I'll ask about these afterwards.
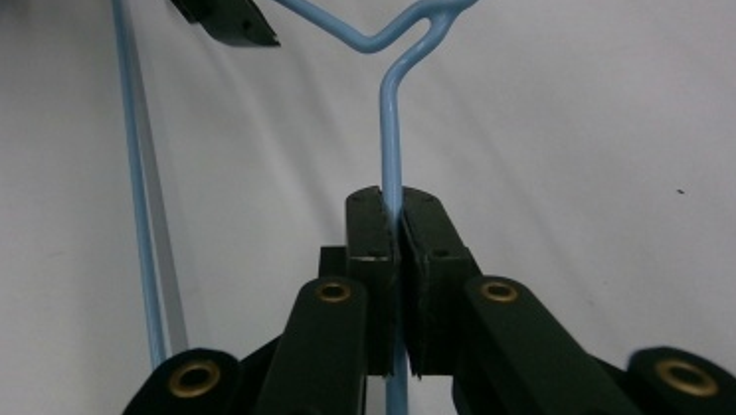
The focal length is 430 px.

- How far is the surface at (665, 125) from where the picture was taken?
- Close to 177 mm.
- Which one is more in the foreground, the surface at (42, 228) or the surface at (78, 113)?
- The surface at (42, 228), I think.
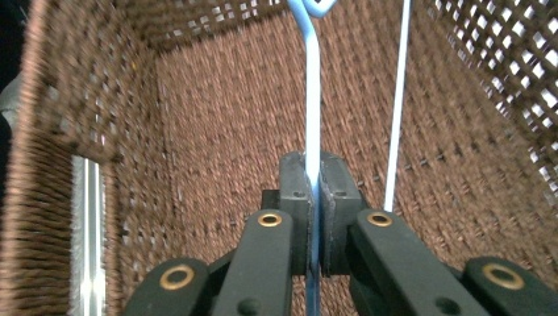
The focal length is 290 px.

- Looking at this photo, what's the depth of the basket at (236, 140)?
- The basket at (236, 140) sits about 236 mm away.
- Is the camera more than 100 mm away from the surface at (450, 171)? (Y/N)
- Y
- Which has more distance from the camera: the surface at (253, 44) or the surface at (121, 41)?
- The farther one is the surface at (253, 44).
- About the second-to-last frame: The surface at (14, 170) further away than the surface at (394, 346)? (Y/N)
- Y
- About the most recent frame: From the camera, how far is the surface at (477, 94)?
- It's roughly 212 mm from the lens.
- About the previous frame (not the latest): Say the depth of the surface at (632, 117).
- Around 179 mm.
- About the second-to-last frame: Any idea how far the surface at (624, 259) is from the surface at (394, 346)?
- Estimated: 106 mm.
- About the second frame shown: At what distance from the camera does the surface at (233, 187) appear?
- It's 223 mm away.
